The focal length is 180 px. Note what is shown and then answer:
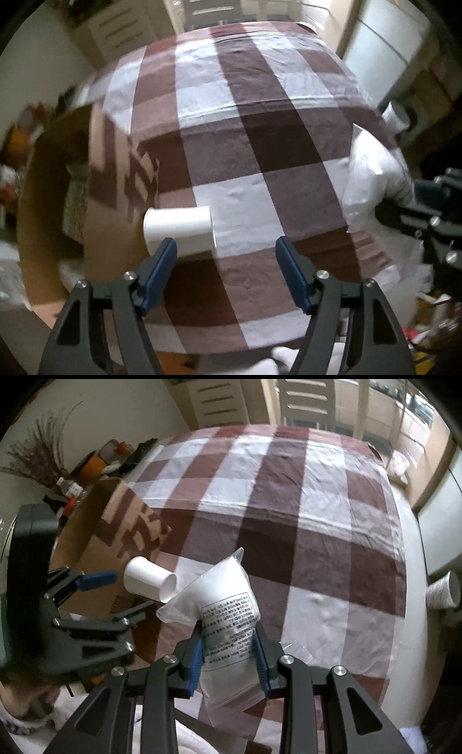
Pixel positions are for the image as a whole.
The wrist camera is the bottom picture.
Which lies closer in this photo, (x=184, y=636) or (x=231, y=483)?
(x=184, y=636)

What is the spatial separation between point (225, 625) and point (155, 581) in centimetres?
19.4

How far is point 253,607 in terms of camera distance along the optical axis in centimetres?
11.3

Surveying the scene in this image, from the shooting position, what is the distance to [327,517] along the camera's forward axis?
27.0 centimetres

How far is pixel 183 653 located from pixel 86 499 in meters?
0.378

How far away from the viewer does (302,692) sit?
0.054 meters

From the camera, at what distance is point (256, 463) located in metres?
0.352

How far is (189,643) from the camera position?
9.1cm

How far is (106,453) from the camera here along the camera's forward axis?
1.798ft

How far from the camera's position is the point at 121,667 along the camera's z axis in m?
0.066

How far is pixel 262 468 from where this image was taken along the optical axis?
13.50 inches

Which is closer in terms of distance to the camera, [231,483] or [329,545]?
[329,545]

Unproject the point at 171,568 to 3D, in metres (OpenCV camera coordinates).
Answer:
(-0.107, -0.020, 0.323)

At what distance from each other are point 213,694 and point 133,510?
0.900ft

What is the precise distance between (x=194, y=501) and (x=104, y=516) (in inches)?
8.34

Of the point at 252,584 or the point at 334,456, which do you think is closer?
the point at 252,584

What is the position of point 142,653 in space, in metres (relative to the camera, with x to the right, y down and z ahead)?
(-0.162, 0.143, 0.288)
